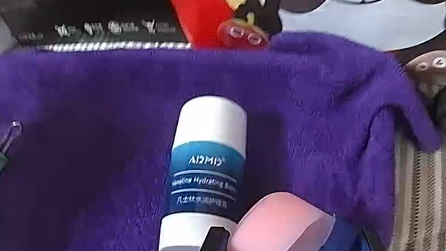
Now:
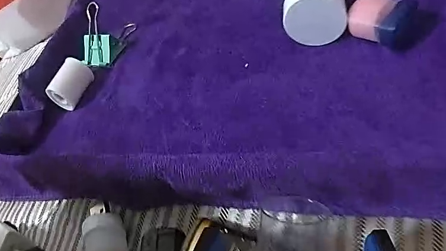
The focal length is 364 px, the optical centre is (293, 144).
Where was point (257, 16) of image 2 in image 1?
[126, 181]
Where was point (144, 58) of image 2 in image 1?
[20, 193]
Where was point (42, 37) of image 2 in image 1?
out of view
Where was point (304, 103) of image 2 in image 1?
out of view
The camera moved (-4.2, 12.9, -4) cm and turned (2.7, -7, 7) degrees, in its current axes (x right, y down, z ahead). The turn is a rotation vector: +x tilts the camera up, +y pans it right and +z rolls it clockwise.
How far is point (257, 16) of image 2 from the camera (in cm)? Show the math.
Match in image 1: (126, 181)
Lens distortion: too large to triangulate
Estimated depth ≈ 24.0 cm
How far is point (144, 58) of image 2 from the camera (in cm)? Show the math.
Match in image 1: (20, 193)
Lens distortion: too large to triangulate
Estimated depth ≈ 25.2 cm
